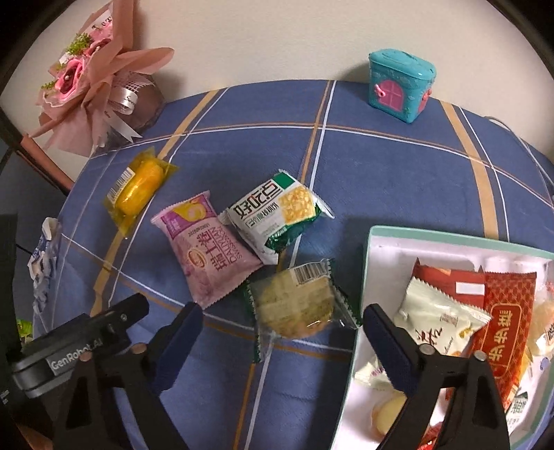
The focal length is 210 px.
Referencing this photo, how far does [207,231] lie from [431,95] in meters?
0.406

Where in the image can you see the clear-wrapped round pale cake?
[294,306]

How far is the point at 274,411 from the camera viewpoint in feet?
0.416

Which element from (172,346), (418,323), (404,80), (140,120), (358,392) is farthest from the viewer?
(140,120)

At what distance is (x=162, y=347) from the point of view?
6.4 cm

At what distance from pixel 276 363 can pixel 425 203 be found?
19.0 cm

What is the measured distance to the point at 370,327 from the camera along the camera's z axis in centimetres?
9.2

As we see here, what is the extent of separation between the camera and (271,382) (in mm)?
137

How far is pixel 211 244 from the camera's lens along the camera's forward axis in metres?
0.158

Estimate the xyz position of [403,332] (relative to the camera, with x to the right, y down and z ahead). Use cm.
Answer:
(5.2, 3.8, 7.4)

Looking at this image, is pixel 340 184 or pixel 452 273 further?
pixel 340 184

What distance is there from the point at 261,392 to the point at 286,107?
12.88 inches

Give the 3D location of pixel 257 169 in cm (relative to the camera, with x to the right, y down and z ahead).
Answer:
(-2.4, -7.8, 21.3)

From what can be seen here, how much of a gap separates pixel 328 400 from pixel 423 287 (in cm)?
10.6

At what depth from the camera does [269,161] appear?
0.215 meters

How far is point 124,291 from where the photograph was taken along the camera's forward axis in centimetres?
19.1

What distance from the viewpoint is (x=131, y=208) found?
0.705 ft

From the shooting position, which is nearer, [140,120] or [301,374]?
[301,374]
